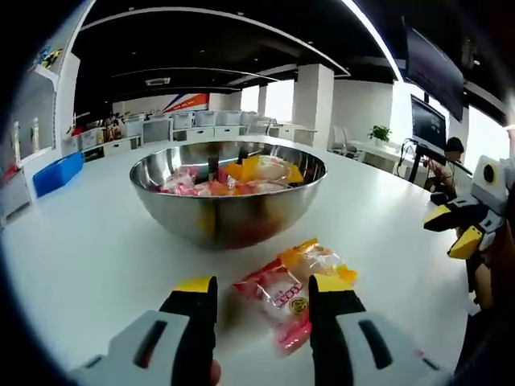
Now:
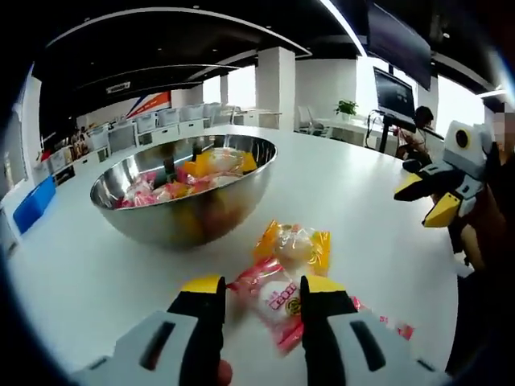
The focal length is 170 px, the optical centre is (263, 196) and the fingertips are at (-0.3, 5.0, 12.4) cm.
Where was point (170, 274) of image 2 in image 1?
[197, 270]
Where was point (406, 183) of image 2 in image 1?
[436, 214]
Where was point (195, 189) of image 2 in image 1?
[239, 191]
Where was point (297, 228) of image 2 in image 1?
[325, 248]
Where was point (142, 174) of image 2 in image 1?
[185, 167]
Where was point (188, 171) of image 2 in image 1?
[230, 173]
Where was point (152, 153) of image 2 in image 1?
[197, 149]
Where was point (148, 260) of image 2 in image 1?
[176, 251]
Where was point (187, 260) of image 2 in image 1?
[216, 260]
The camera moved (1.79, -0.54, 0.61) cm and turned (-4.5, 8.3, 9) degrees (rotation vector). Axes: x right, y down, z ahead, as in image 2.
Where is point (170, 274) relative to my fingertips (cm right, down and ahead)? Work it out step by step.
In image 1: (197, 270)
Lens distortion: too large to triangulate
Estimated depth: about 13.4 cm
Right of the camera: about -9.0 cm
Down from the camera: about 7.6 cm
Offset = (right, down, depth) - fingertips = (-9.0, 7.6, 13.4) - (-0.3, 5.0, 12.4) = (-8.7, 2.6, 1.0) cm
Between the fingers? no
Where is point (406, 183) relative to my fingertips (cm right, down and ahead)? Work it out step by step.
In image 1: (436, 214)
Lens distortion: too large to triangulate
Estimated depth: about 14.1 cm
Right of the camera: about 16.3 cm
Down from the camera: about -1.4 cm
Offset = (right, down, depth) - fingertips = (16.3, -1.4, 14.1) - (-0.3, 5.0, 12.4) = (16.6, -6.4, 1.7) cm
Between the fingers? no
